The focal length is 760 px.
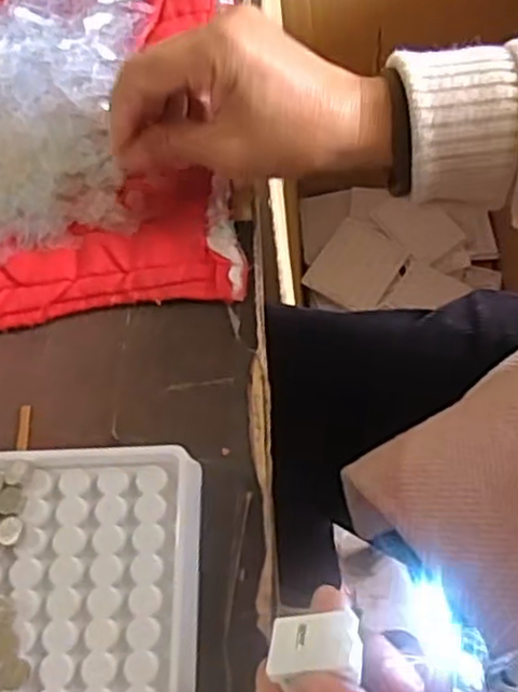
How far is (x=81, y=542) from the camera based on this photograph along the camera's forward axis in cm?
30.9

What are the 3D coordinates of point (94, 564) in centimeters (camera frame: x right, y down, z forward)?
(-6.4, 8.5, 30.6)

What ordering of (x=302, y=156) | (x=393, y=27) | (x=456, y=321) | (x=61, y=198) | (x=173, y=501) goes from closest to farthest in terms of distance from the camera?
(x=173, y=501), (x=302, y=156), (x=61, y=198), (x=456, y=321), (x=393, y=27)

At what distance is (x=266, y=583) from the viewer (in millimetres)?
325

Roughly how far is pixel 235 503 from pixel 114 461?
2.22 inches

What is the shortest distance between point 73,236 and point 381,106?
0.169 metres

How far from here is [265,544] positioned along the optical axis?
0.332 meters

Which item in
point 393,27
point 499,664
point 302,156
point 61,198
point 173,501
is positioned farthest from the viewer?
point 393,27

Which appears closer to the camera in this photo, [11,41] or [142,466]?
[142,466]

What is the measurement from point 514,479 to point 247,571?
0.483 feet

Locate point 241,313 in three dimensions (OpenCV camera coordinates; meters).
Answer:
(-0.008, -0.017, 0.373)

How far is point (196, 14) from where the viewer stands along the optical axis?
17.48 inches

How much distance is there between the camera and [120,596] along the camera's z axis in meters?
0.299

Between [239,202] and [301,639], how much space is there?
0.232 metres

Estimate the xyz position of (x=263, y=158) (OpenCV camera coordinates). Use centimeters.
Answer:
(0.2, -8.9, 35.5)

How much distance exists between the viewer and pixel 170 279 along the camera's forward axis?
14.91 inches

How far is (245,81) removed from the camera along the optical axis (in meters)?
0.334

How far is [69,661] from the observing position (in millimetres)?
293

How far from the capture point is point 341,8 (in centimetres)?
85.6

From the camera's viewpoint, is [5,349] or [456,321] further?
[456,321]

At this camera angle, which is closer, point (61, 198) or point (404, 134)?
point (404, 134)

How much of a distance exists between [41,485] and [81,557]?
0.035 metres

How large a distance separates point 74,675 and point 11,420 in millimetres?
123
